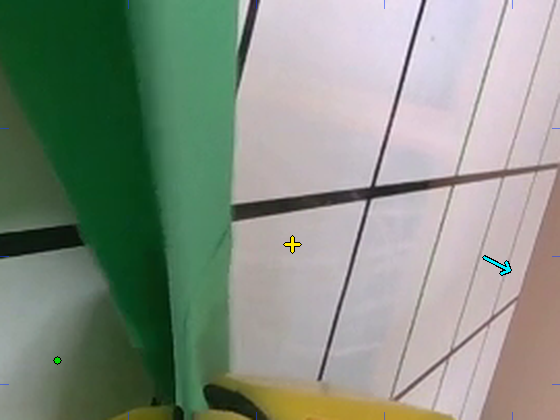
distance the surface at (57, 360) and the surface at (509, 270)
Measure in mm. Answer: 454
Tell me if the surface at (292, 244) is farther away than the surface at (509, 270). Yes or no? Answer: no
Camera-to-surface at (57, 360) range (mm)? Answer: 136
